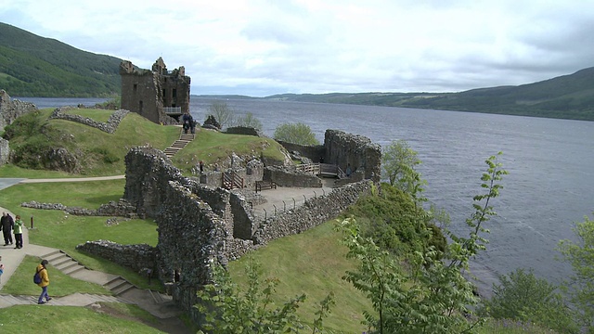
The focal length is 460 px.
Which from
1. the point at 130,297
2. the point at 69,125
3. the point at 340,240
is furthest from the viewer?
the point at 69,125

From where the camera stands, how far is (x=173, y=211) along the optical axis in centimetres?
2333

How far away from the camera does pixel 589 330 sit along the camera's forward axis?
3028 centimetres

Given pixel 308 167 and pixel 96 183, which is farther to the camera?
pixel 308 167

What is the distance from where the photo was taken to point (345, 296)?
80.7 feet

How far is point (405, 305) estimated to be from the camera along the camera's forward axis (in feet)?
33.7

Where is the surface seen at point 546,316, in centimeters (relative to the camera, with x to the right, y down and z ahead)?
(1617, 973, 2989)

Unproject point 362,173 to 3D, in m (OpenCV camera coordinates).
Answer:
(6.32, 0.58, 44.50)

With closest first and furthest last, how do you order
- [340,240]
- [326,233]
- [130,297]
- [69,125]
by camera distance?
[340,240], [130,297], [326,233], [69,125]

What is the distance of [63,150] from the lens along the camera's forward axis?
1779 inches

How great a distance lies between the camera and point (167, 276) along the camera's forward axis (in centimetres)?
2348

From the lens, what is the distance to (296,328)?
36.6ft

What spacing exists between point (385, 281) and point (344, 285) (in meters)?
16.1

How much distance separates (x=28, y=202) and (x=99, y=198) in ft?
18.3

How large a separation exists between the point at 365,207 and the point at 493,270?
1840 centimetres

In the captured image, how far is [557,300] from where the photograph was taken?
35688mm

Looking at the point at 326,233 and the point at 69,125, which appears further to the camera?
the point at 69,125

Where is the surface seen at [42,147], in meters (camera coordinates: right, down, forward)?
(-25.13, -1.97, 45.44)

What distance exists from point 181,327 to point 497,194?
13.7 metres

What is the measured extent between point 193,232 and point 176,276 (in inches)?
140

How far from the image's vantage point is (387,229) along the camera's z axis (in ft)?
115

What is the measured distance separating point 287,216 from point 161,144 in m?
27.2
